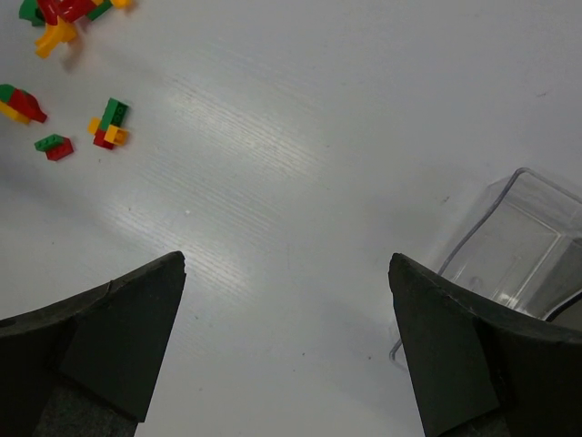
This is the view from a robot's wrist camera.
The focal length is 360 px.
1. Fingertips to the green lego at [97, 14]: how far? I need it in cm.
35.9 cm
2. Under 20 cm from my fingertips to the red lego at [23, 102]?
no
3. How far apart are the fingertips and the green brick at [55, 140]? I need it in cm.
31.5 cm
